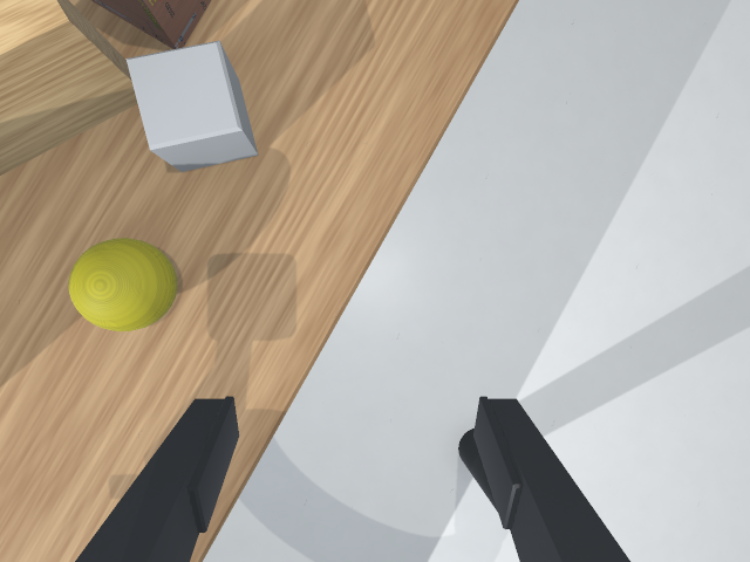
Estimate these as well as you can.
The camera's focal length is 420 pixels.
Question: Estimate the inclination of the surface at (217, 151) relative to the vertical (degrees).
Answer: approx. 0°

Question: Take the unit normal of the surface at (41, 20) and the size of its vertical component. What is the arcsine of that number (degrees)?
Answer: approx. 90°

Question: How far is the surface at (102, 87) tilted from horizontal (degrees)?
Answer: approx. 90°

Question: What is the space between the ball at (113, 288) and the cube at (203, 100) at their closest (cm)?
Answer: approx. 3.6cm

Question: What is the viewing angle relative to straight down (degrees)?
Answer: approx. 5°

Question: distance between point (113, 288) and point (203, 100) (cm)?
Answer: approx. 8.1cm

